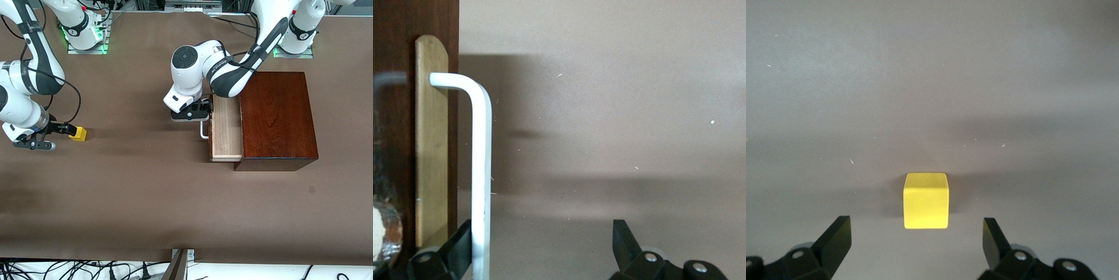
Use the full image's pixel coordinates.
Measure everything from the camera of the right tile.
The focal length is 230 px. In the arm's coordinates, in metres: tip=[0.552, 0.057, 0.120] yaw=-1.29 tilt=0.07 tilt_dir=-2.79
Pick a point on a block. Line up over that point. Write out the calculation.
Block: pixel (926, 201)
Spot straight below the gripper: (923, 169)
Error right in the image: about 0.003 m
Error up in the image: about -0.022 m
Image right, in the arm's axes = (cos(yaw), sin(yaw)) = (cos(-1.29), sin(-1.29)) = (0.277, -0.961)
Image up, in the arm's axes = (-sin(yaw), cos(yaw)) = (0.961, 0.277)
Move = error right * image right + error up * image up = 0.003 * (0.277, -0.961) + (-0.022) * (0.961, 0.277) = (-0.020, -0.009) m
Target = tip + move = (0.552, 0.057) + (-0.020, -0.009) = (0.532, 0.048) m
Length of the move = sqrt((-0.020)^2 + (-0.009)^2) = 0.022 m
Lined up already (within 0.02 m)? 0.022 >= 0.02, so no
